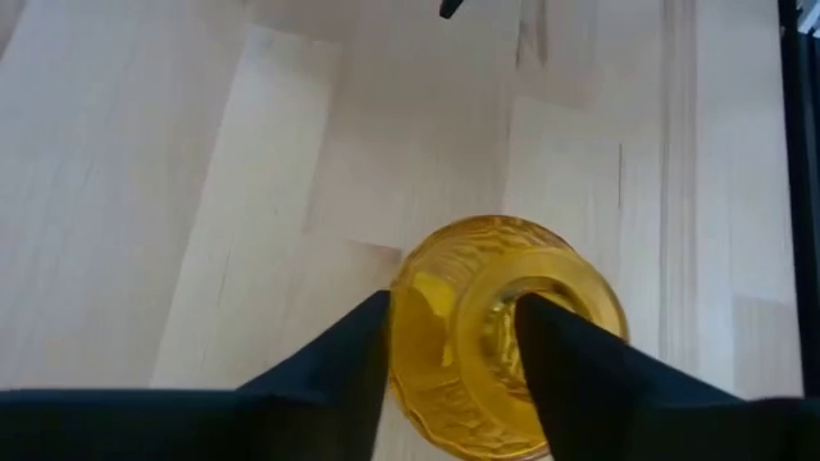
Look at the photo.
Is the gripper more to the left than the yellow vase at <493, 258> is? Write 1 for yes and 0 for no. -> 1
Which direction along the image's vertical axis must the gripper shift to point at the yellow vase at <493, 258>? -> up
